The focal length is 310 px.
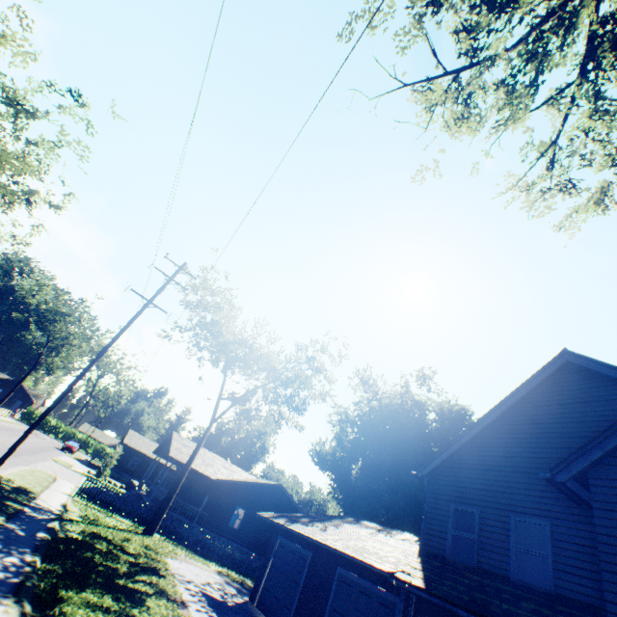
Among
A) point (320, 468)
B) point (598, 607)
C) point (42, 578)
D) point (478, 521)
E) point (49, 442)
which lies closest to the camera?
point (598, 607)

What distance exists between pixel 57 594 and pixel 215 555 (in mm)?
17724

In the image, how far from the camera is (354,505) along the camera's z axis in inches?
1444

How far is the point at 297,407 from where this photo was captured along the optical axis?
902 inches

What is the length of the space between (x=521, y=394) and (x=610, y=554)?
4994 millimetres

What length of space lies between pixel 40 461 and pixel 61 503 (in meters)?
14.6

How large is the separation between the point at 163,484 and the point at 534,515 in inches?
2142

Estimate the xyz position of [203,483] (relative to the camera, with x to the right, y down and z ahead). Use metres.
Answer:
(-10.80, 18.06, 31.84)

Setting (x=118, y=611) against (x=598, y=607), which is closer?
(x=598, y=607)

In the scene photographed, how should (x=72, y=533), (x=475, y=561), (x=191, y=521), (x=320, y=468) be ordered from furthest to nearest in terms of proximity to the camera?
(x=320, y=468), (x=191, y=521), (x=72, y=533), (x=475, y=561)

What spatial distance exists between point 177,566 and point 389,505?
98.2 ft

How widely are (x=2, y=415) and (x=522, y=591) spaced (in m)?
71.4

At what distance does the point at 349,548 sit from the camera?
12.1 metres

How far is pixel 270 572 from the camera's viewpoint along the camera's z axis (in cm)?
1600

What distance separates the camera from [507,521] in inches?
363

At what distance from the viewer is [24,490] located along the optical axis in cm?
1432

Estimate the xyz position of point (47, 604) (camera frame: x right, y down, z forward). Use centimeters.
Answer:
(-561, 638, 664)

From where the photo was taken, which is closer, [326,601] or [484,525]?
[484,525]

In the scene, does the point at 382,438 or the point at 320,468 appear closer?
the point at 382,438

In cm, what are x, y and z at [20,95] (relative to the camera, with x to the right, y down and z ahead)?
(-1877, -1387, 2012)

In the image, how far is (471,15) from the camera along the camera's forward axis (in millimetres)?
10445

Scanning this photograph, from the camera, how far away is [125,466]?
155 feet

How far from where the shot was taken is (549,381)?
35.2ft
